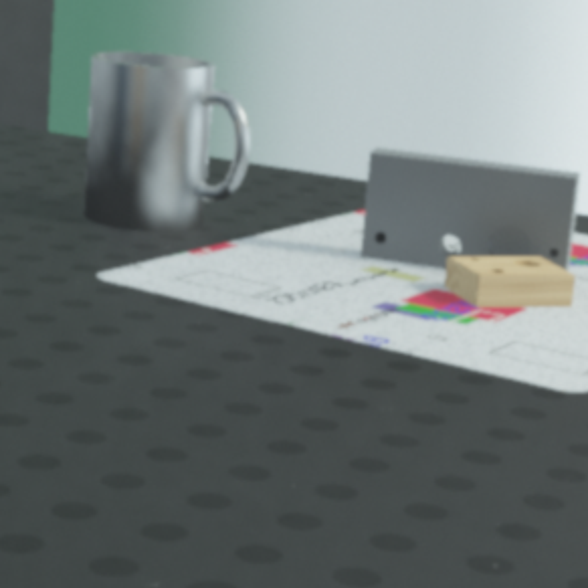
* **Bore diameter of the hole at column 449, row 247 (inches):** 0.6
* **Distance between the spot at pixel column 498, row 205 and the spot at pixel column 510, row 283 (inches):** 3.4
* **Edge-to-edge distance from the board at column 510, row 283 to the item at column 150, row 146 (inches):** 6.3
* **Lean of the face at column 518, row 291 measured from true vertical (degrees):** 0
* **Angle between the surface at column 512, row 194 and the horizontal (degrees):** 90
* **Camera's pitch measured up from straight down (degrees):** 76
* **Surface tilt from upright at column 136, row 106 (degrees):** 0
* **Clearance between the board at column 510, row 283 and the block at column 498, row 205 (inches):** 0.6
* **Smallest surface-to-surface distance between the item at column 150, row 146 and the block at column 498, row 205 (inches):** 3.2
